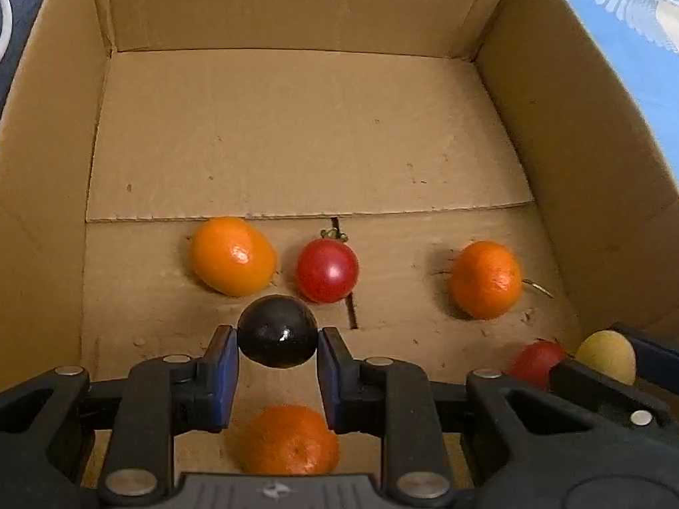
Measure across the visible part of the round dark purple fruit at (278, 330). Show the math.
True span ≈ 2.2 cm
Endpoints: (278, 294), (278, 368)
Span in the image = 368 - 294 = 74 px
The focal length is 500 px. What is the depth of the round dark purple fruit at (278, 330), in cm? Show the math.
Depth = focal length * true span / span in the image = 500 * 2.2 / 74 = 14.9 cm
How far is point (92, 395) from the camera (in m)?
0.09
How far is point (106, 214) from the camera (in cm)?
25.0
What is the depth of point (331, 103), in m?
0.31
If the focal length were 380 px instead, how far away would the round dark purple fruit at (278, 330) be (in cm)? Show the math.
Depth = focal length * true span / span in the image = 380 * 2.2 / 74 = 11.3 cm
